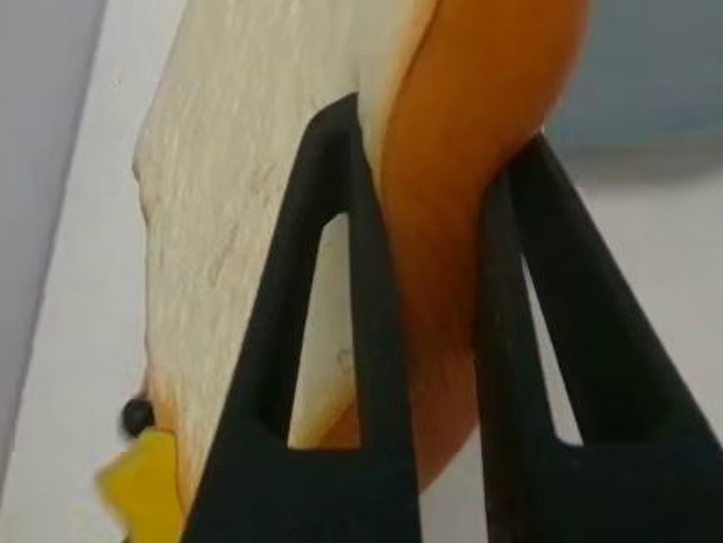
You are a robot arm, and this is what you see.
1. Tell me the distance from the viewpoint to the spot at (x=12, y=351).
From where the picture was taken, the spot at (x=12, y=351) is about 422 millimeters away.
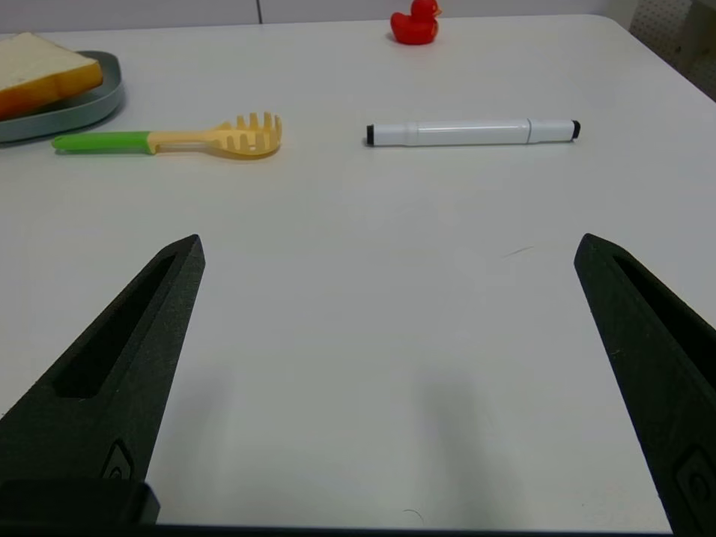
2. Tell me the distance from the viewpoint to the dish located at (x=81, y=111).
From where the picture was taken, the dish located at (x=81, y=111) is about 381 millimeters away.
